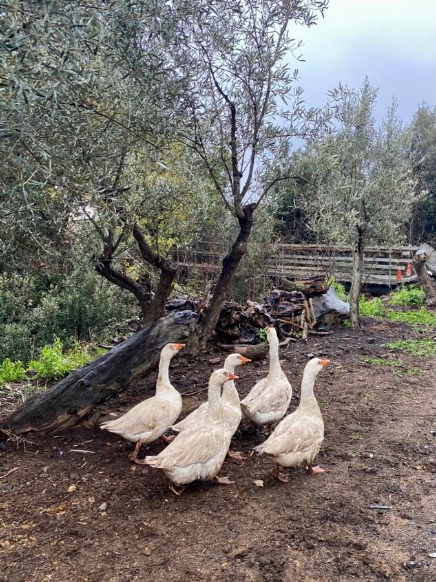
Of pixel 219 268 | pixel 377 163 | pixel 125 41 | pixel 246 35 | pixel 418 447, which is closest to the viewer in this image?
pixel 125 41

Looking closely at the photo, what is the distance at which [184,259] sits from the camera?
14.2m

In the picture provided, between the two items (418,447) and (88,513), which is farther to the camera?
(418,447)

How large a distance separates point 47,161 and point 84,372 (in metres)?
2.56

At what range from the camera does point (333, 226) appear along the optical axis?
8555mm

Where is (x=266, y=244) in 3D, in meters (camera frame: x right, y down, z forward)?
(1.55, -1.50, 14.23)

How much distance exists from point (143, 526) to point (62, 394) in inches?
78.9

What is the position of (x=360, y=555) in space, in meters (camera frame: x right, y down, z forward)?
(0.94, 1.75, 2.94)

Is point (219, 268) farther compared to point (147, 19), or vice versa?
point (219, 268)

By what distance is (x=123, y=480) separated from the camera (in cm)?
389

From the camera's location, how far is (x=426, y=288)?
13.2 meters

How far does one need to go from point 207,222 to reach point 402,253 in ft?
28.7

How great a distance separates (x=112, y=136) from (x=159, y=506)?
10.4 ft

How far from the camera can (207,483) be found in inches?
153

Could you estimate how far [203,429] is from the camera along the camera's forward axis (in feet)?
12.5

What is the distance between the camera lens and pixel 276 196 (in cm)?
803

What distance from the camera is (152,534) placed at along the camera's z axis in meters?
3.19

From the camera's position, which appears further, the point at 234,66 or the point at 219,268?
the point at 219,268

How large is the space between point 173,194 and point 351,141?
3.56m

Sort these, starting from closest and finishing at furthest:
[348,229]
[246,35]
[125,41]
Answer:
[125,41], [246,35], [348,229]

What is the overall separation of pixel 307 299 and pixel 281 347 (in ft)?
6.32

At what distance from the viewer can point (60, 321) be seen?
9602mm

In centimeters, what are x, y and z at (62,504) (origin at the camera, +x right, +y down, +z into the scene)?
(-125, 171, 358)
